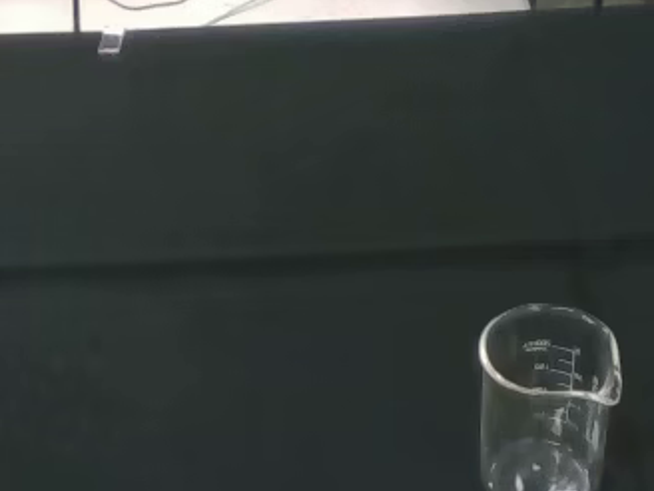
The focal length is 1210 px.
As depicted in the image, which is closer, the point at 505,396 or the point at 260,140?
the point at 505,396

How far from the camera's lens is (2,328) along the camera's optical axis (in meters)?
0.760

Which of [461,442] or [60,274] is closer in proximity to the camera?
[461,442]

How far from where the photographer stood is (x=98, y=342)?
29.38 inches

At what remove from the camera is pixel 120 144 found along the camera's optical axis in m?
0.916

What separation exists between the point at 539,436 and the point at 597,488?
7.4 cm

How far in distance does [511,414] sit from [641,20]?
56.1 cm

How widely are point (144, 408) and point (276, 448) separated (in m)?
0.084

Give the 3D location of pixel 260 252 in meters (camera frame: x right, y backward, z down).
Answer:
(-0.044, -0.810, 0.005)

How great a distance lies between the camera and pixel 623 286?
30.25 inches

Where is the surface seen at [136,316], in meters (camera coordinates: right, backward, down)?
(-0.119, -0.765, 0.044)

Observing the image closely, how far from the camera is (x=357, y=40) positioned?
1.028m

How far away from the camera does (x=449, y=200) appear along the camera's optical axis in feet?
2.782

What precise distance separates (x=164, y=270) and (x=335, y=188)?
0.463 ft

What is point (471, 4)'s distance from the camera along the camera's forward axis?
8.613 feet

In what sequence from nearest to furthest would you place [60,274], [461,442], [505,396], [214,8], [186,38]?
1. [505,396]
2. [461,442]
3. [60,274]
4. [186,38]
5. [214,8]

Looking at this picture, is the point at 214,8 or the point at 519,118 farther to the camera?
the point at 214,8

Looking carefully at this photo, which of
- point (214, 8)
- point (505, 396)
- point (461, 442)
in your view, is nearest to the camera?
point (505, 396)

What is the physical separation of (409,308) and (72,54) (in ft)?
1.371

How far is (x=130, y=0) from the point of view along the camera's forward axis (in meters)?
2.668

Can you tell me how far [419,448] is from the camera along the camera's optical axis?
667 mm

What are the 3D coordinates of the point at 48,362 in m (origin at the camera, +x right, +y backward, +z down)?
(-0.166, -0.734, 0.070)

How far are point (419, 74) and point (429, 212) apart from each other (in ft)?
0.599
